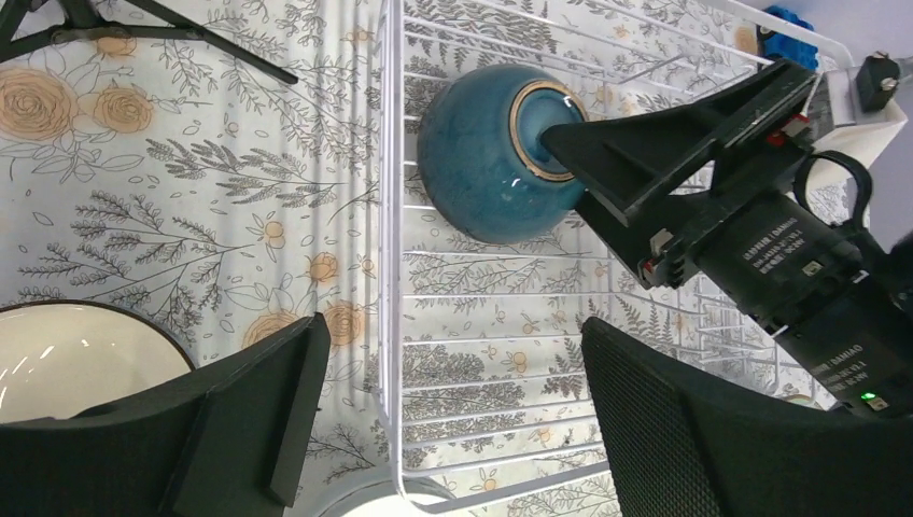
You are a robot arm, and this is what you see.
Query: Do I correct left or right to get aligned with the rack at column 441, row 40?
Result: It's left for the rack.
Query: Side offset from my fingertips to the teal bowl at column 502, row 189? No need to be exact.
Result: For the teal bowl: 3 cm right.
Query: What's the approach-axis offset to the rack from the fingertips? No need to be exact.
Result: 27 cm along the approach axis.
